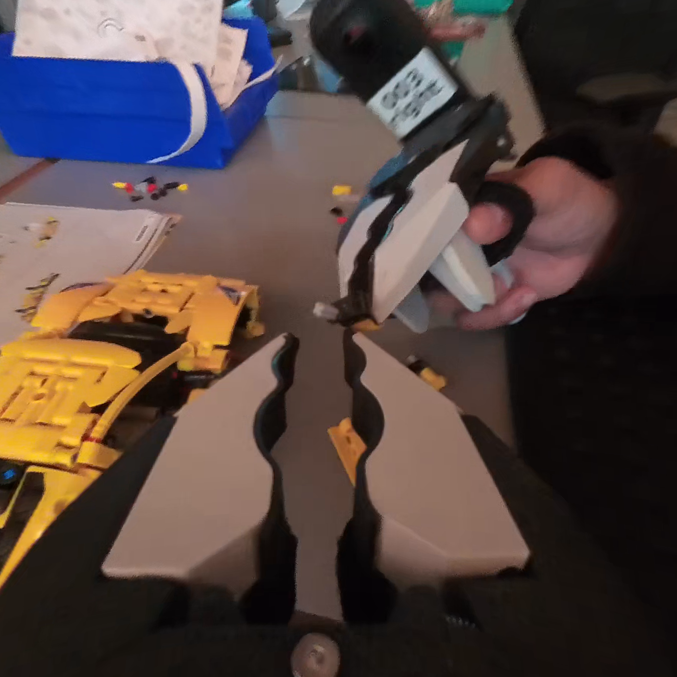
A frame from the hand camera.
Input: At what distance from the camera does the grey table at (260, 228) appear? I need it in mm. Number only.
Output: 395
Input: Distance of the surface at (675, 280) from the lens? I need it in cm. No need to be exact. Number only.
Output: 27
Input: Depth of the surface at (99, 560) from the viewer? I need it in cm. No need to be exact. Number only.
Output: 6
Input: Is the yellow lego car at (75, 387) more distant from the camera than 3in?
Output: yes
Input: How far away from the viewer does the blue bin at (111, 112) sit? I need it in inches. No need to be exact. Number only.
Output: 18
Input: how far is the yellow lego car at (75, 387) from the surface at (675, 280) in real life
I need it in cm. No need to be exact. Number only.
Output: 34
